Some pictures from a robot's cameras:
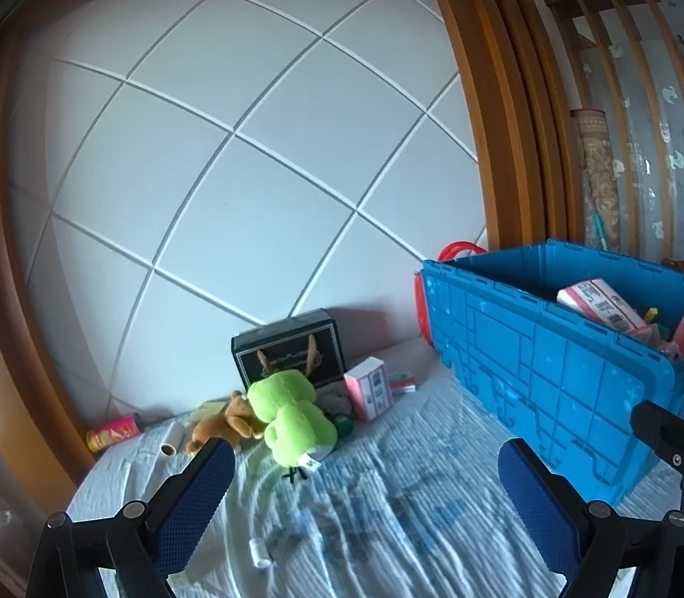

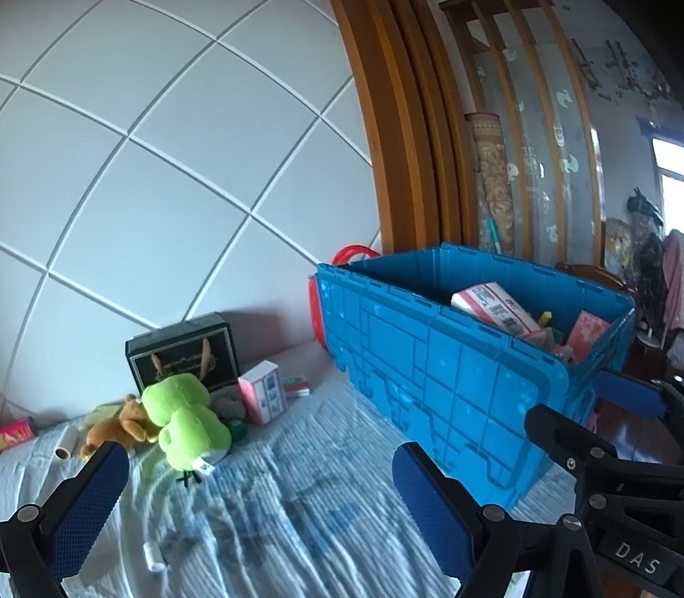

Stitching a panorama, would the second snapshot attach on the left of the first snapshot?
No.
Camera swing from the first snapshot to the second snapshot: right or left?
Right.
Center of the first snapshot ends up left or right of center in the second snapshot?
Left.
